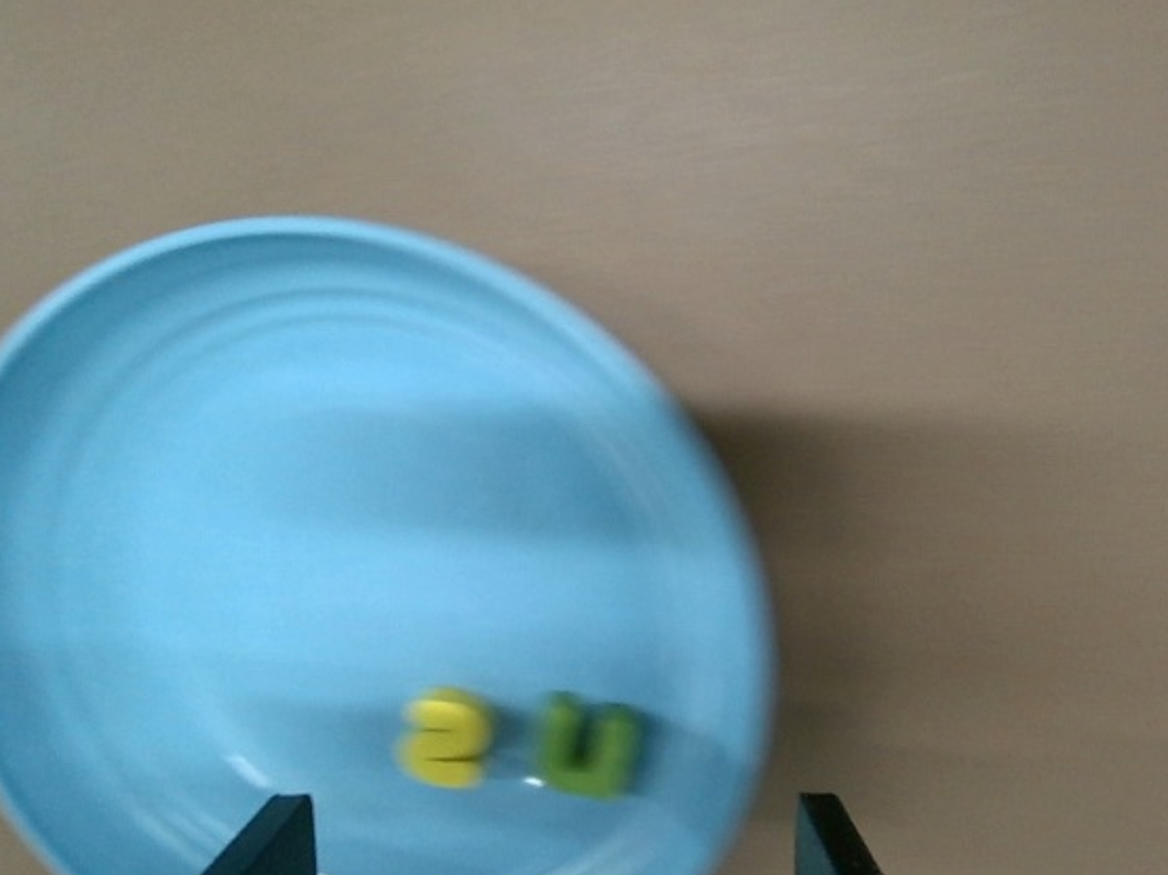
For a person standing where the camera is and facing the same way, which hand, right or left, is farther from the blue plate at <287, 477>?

Right

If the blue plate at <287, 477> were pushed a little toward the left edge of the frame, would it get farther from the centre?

Yes

